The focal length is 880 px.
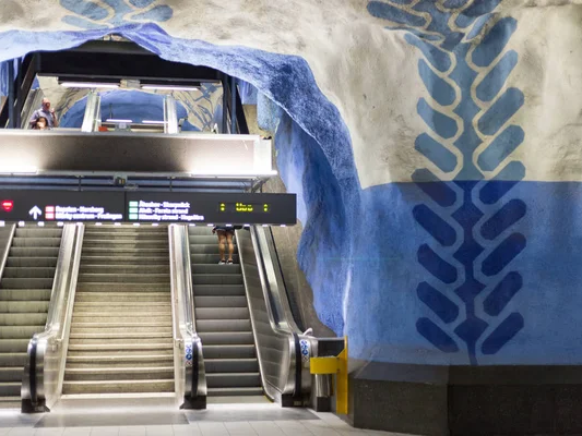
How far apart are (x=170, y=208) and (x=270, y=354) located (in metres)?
3.43

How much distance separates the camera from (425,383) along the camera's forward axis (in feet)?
26.9

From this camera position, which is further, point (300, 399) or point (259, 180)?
point (259, 180)

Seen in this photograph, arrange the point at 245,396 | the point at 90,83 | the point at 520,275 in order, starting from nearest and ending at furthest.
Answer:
the point at 520,275
the point at 245,396
the point at 90,83

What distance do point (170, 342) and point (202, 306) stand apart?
0.87 metres

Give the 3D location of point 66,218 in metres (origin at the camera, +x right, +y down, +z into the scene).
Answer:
(-2.44, 0.01, 9.55)

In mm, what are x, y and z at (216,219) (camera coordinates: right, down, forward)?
(-825, 18, 9787)

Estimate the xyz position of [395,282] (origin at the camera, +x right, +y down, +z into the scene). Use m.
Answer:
(1.03, 0.64, 8.62)

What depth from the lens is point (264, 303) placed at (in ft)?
44.2

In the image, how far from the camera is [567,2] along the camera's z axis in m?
8.22

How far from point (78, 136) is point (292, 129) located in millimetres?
3800

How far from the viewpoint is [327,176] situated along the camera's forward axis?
12161 millimetres

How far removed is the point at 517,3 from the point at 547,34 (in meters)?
0.47

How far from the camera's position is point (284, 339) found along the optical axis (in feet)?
37.8

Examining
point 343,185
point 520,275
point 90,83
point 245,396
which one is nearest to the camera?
point 520,275

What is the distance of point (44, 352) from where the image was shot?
34.5 ft

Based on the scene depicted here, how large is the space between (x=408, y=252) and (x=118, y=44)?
7715 mm

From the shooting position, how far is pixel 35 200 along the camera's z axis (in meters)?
9.53

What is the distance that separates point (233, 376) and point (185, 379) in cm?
180

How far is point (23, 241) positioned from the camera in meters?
15.8

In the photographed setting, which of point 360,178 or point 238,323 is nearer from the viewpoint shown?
point 360,178

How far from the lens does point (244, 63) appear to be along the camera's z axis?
10.2 m

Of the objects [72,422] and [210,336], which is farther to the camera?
[210,336]
